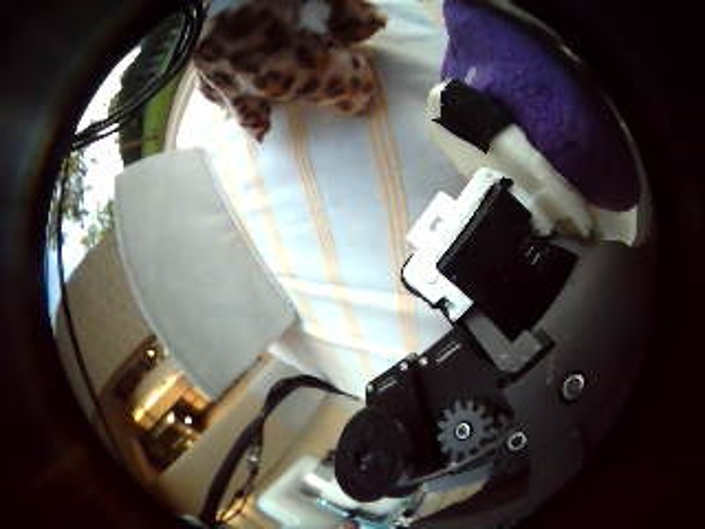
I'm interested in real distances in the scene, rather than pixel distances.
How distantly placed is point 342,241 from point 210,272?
6.21 inches

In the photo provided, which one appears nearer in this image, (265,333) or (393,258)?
(393,258)

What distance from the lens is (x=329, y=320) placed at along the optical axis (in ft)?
0.634

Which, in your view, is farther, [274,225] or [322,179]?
[274,225]

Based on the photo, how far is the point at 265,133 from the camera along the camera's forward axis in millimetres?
88

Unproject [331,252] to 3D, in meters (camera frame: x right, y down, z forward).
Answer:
(-0.016, -0.007, 0.140)

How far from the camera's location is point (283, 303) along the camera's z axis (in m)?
0.211

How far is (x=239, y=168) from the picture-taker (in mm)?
151

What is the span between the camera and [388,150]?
0.084m

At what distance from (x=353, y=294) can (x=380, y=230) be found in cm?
6.8

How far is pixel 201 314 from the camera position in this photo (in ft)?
0.444

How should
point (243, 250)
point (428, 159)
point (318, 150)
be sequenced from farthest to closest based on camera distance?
point (243, 250)
point (318, 150)
point (428, 159)

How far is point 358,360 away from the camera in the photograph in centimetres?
21.1

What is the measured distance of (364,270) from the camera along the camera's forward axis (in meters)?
0.132

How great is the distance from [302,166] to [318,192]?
24 millimetres

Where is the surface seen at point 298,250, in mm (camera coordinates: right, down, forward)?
(-51, -10, 160)

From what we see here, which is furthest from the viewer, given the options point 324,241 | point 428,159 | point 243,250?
point 243,250

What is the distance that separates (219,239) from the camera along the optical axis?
17.1cm

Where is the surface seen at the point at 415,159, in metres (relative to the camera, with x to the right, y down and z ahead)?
(0.035, -0.055, 0.080)

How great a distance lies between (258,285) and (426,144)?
21.8 cm

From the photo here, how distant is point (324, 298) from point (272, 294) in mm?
79

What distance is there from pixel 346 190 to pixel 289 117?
0.077 m

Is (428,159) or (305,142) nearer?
(428,159)
